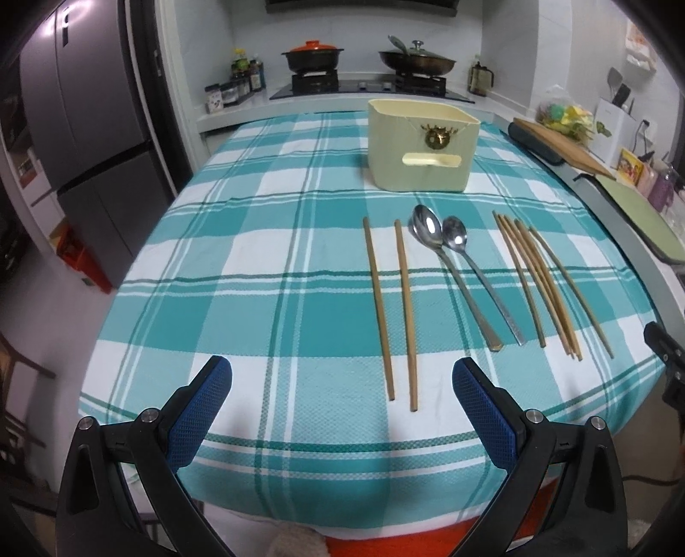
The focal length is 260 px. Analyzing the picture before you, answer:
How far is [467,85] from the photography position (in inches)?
39.27

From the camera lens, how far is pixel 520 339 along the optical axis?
0.21 meters

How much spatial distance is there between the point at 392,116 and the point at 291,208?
19.1 centimetres

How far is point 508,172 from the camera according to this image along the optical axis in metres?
0.44

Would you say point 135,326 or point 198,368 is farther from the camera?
point 135,326

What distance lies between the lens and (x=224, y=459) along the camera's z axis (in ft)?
0.51

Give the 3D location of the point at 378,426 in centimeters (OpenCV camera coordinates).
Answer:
(2.8, 10.7, 17.6)

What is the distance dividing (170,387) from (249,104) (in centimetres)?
90.1

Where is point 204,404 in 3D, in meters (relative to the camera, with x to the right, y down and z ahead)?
(-0.050, 0.045, 0.082)

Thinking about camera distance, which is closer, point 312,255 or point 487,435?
point 487,435

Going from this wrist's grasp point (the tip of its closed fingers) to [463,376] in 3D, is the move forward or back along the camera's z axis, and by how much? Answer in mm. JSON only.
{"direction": "back", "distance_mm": 34}

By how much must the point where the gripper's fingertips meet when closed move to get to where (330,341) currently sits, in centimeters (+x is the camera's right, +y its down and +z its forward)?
(-0.8, 1.6, 9.7)

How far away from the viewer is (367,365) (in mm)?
211

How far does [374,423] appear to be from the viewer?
0.18 m

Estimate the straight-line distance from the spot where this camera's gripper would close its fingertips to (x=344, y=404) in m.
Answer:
0.08

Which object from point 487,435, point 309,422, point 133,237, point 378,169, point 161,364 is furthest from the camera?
point 133,237

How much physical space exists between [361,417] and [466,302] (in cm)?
15.3

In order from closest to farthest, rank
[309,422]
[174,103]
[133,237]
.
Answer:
[309,422] → [174,103] → [133,237]

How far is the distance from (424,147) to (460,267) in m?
0.18

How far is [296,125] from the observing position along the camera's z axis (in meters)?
0.64

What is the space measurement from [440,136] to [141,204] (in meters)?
1.11

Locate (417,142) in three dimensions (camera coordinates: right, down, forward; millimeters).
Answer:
(107, -196, 321)

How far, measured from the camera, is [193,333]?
9.23 inches

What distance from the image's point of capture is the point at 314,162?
0.46 metres

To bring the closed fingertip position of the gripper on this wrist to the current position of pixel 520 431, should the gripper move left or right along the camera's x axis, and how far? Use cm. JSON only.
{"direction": "right", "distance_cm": 5.4}

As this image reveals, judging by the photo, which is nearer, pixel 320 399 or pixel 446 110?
pixel 320 399

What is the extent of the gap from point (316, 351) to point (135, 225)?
3.876ft
